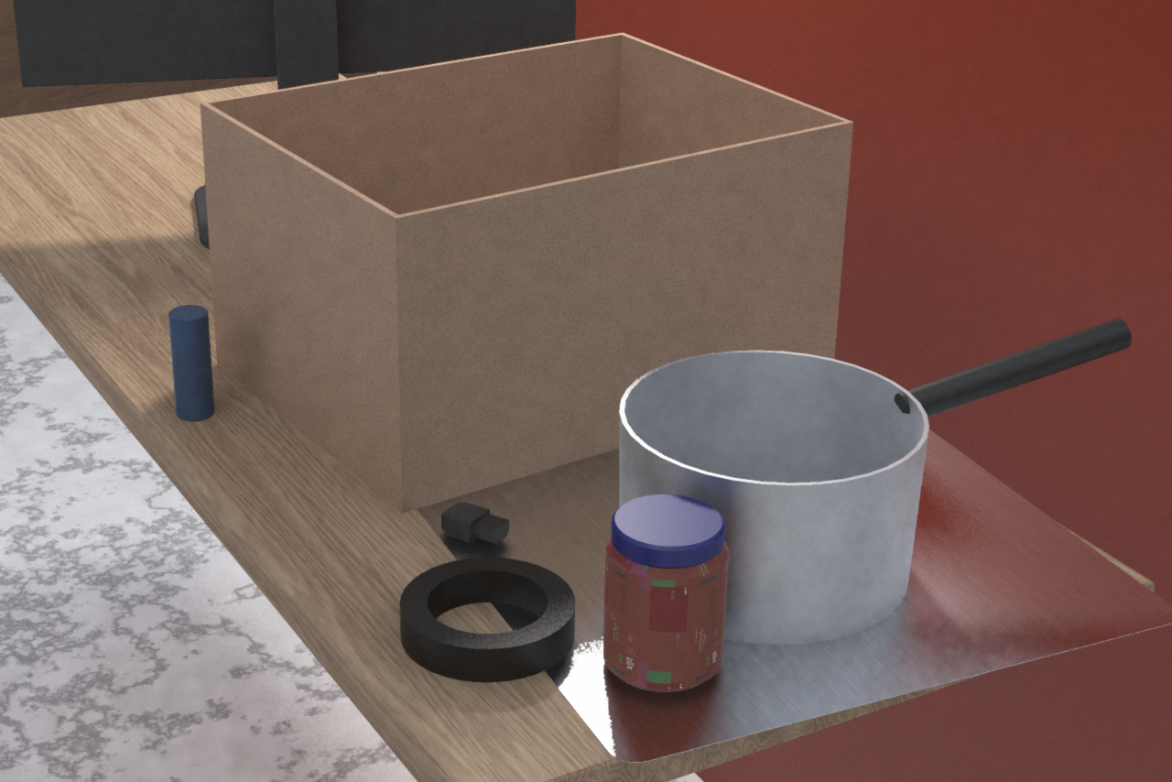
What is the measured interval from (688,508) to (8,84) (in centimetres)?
321.4

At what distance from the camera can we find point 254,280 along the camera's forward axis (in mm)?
1515

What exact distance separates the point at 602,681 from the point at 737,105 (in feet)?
1.930

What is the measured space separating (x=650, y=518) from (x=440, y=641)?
14.8 cm

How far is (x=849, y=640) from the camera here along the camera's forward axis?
1256 millimetres

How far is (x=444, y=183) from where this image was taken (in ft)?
5.497

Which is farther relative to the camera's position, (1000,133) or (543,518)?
(1000,133)

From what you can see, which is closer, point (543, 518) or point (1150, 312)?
point (543, 518)

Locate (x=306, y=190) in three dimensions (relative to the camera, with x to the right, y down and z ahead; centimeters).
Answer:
(-19.8, -14.1, 140.3)

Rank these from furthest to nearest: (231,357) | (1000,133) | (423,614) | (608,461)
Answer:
1. (1000,133)
2. (231,357)
3. (608,461)
4. (423,614)

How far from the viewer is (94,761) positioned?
246.0 cm

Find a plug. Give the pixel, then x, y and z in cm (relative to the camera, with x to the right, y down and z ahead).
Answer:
[473,523], at (-7.7, 9.0, 135.4)

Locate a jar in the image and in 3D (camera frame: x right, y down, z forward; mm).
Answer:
(665, 592), at (46, 118, 1162)

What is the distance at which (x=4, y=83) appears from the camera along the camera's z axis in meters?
4.064

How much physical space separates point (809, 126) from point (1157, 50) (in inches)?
11.04

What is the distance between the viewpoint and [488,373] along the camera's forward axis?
1394 millimetres

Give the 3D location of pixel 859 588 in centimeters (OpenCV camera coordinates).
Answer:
(17.2, 12.4, 124.8)

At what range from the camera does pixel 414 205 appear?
1666 mm

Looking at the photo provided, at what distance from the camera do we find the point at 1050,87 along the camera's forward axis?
65.70 inches
